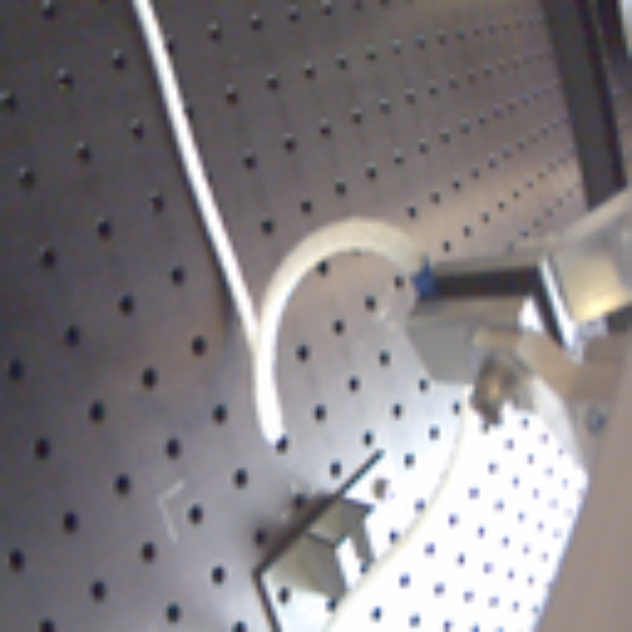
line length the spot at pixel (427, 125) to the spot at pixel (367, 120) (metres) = 0.05
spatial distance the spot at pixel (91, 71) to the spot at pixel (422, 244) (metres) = 0.20
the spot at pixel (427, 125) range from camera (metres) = 0.31
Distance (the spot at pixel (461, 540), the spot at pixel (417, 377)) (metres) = 0.10
